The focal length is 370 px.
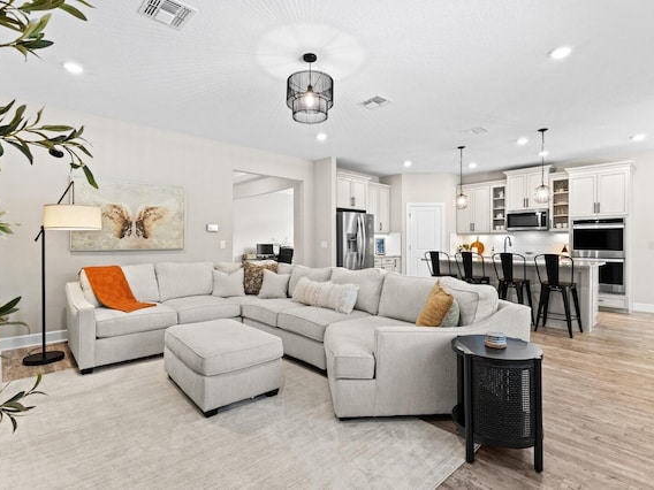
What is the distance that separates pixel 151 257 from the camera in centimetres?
498

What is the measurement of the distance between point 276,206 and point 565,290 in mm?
7796

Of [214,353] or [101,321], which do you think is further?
[101,321]

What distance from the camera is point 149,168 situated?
4.93 metres

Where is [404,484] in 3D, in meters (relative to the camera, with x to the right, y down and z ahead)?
(0.40, 1.22, 1.89)

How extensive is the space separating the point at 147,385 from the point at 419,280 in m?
2.52

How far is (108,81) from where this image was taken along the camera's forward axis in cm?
349

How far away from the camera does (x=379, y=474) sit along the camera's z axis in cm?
196

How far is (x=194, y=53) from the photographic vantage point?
9.86 feet

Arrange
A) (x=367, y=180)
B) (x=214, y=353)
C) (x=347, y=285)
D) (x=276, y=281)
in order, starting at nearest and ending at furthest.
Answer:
(x=214, y=353), (x=347, y=285), (x=276, y=281), (x=367, y=180)

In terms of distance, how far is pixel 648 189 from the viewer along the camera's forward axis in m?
6.14

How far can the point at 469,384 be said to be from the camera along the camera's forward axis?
2.11 m

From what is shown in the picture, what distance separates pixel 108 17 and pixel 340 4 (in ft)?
5.17

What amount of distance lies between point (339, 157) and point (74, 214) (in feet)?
14.0

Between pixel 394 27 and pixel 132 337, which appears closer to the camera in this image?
pixel 394 27

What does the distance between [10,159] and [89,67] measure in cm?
164

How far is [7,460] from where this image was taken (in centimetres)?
205

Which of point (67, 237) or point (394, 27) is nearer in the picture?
point (394, 27)

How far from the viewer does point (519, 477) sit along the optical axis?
1957 mm

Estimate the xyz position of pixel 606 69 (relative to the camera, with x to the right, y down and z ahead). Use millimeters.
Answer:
(2473, -1556, 3307)

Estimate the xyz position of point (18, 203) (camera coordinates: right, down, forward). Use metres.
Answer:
(-3.34, -0.46, 3.98)

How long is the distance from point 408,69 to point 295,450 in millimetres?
3113

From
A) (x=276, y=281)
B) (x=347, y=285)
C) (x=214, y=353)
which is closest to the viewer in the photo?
(x=214, y=353)
